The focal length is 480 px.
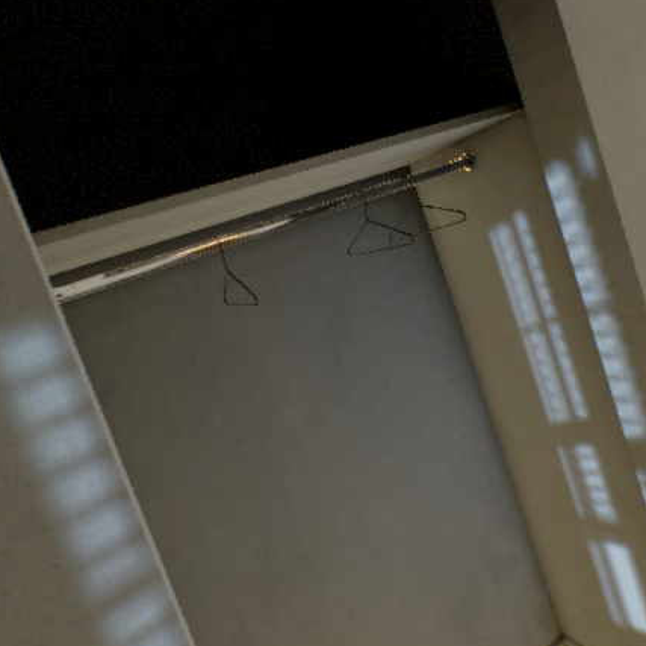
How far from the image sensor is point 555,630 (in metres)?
1.81

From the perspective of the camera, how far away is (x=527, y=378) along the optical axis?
57.8 inches

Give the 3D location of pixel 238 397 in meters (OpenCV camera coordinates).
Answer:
(-0.23, 0.19, 1.29)

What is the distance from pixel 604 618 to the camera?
1604mm

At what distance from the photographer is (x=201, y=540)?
1.26 meters

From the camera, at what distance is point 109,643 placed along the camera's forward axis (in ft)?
1.69

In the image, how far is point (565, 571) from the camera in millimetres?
1675

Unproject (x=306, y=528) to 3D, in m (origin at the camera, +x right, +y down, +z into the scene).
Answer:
(-0.05, 0.56, 1.38)

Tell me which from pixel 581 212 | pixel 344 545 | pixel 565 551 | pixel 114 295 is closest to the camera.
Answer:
pixel 581 212

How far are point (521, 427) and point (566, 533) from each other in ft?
1.16

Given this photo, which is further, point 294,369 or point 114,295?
point 294,369

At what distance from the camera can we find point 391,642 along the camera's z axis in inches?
59.4

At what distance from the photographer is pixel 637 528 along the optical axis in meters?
1.35

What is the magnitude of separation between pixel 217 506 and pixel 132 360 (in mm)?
431

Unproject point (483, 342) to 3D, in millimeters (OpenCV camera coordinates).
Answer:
(507, 56, 1566)

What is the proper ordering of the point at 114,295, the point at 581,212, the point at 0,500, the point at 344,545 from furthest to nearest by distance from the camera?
the point at 344,545, the point at 114,295, the point at 581,212, the point at 0,500

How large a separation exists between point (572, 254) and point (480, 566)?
1.14 meters

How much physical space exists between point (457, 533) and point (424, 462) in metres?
0.27

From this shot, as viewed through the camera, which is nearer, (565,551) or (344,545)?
(344,545)

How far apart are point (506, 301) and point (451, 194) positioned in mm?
351

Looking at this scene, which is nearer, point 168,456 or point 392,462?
point 168,456

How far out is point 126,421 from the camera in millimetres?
1172

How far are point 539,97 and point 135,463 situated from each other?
3.91 feet
